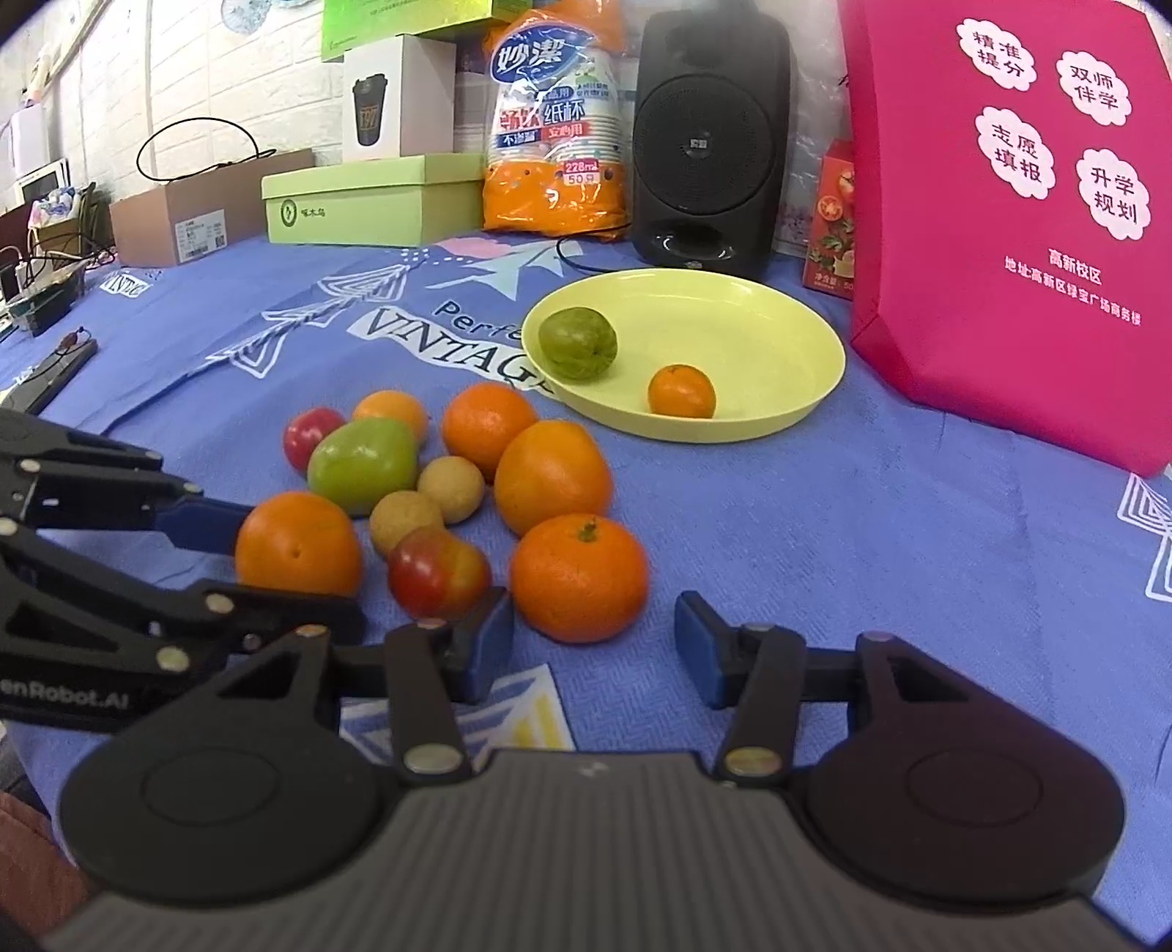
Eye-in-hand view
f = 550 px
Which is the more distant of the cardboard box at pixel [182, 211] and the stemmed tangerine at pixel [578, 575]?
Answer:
I think the cardboard box.
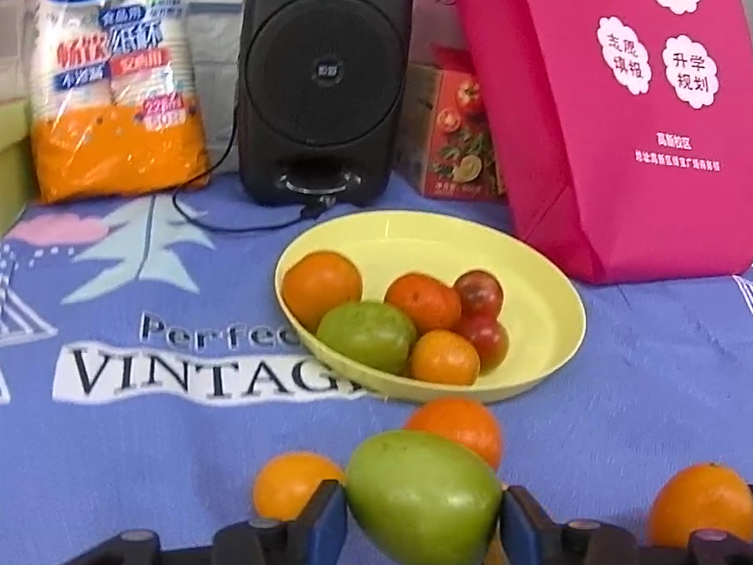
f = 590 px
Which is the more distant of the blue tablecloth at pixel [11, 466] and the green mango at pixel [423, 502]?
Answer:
I think the blue tablecloth.
